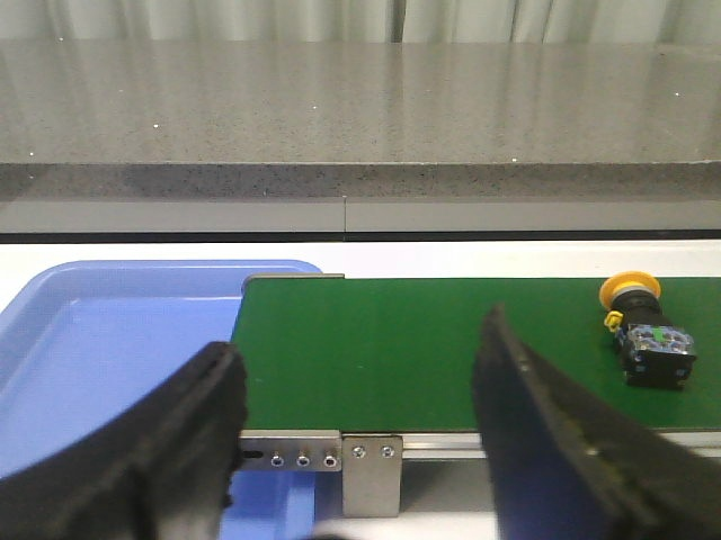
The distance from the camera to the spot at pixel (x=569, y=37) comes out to 108.6cm.
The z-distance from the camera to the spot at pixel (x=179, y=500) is 8.3cm.
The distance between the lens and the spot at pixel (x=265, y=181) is 57.9cm.
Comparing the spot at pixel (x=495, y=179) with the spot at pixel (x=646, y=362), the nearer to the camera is the spot at pixel (x=646, y=362).
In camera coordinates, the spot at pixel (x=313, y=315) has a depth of 39.6cm.
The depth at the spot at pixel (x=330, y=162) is 57.3cm.
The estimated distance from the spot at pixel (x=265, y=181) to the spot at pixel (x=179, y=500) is 51.2cm.
